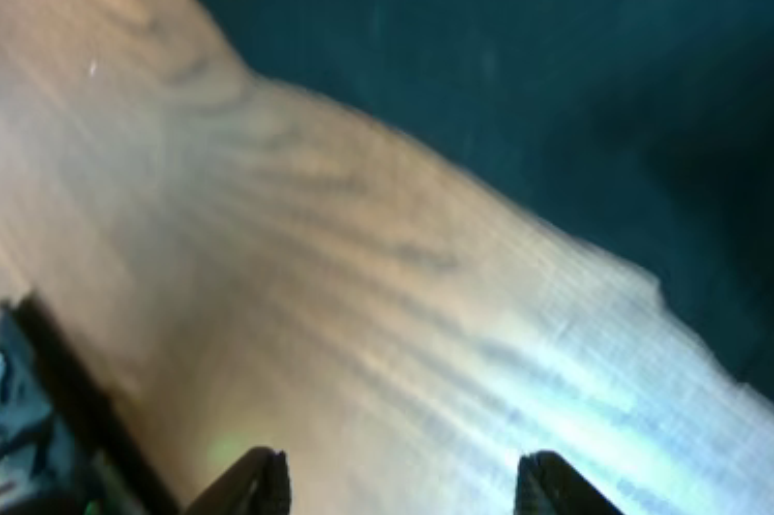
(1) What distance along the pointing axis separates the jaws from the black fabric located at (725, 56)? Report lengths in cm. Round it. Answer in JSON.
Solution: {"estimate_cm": 9}
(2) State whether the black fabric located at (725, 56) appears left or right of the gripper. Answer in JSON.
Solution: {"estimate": "right"}
